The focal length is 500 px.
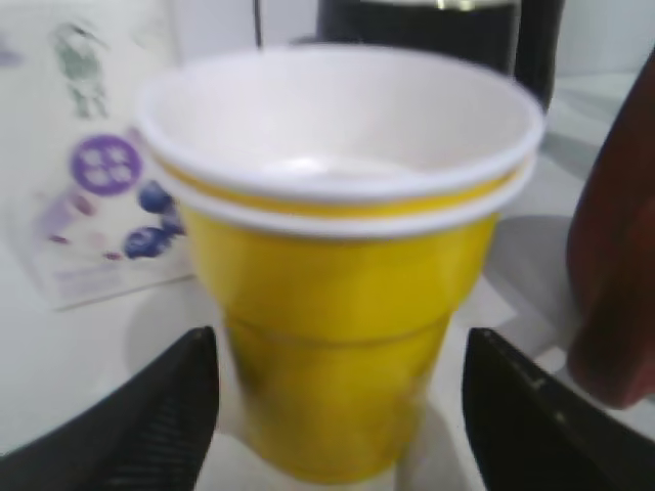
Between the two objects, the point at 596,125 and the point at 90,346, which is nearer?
the point at 90,346

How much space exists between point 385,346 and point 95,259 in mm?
111

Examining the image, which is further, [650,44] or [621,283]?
[650,44]

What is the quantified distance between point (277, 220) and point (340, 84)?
0.061 meters

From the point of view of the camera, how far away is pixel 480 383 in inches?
3.92

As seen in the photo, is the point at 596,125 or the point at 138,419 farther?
the point at 596,125

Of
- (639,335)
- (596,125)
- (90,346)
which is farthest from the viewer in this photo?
(596,125)

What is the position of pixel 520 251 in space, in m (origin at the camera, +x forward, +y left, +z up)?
(0.201, -0.076, -0.009)

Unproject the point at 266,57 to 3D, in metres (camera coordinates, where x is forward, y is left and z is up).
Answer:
(0.113, 0.014, 0.038)

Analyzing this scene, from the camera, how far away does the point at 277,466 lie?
118mm

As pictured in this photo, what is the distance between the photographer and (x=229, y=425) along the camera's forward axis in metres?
0.128

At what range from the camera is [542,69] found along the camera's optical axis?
285 mm

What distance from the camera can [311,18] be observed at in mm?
347

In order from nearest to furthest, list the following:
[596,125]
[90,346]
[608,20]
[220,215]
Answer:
[220,215] < [90,346] < [596,125] < [608,20]

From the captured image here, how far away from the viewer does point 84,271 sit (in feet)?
0.528

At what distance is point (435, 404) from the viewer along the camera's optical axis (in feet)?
0.442

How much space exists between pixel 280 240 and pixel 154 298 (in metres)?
0.112

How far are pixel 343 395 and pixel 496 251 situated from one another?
0.408 feet

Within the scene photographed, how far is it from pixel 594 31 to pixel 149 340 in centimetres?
42.7

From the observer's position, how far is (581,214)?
0.163 m

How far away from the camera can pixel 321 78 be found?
11.9cm

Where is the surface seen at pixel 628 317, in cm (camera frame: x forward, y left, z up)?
(10.4, -6.1, -1.8)

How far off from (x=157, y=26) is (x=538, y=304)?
0.485ft
